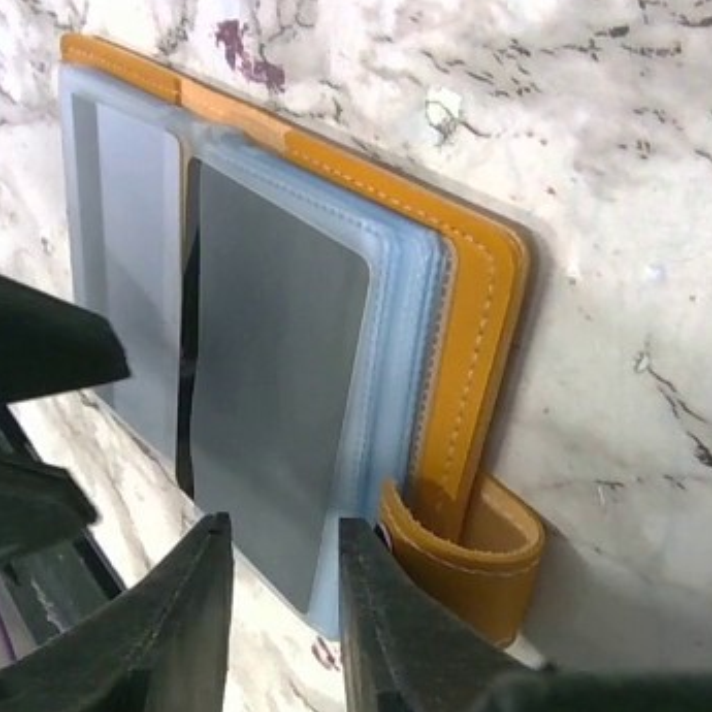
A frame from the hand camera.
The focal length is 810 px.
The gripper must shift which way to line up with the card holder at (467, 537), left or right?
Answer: right
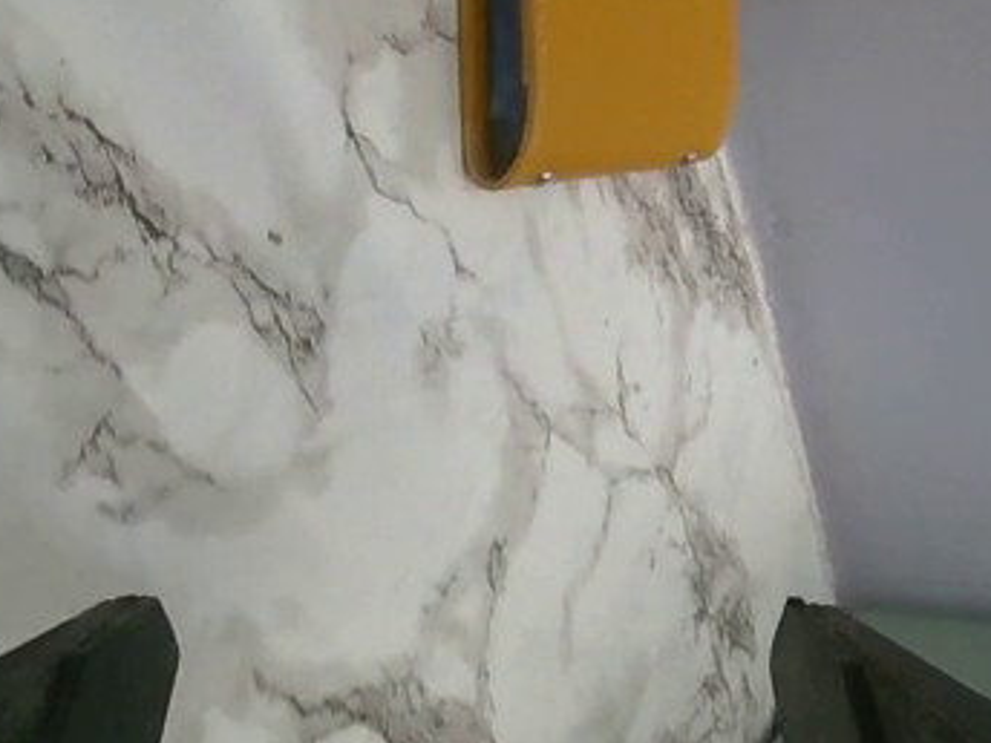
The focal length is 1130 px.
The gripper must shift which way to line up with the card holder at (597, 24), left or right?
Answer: right
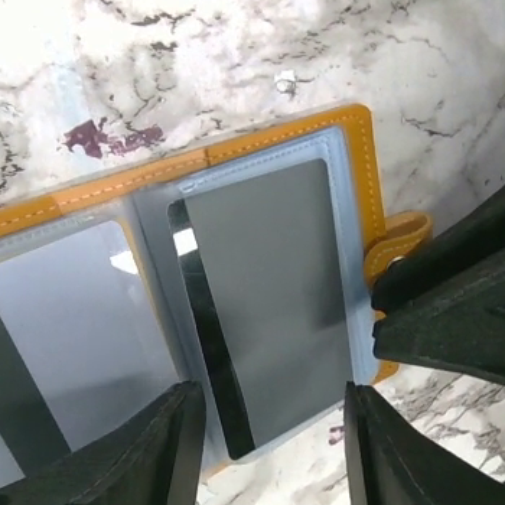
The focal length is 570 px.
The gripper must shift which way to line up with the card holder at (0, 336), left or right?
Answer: left
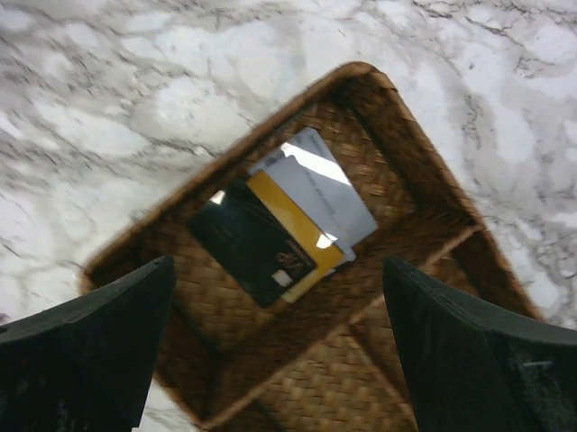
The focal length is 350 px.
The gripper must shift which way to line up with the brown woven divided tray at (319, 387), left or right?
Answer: right
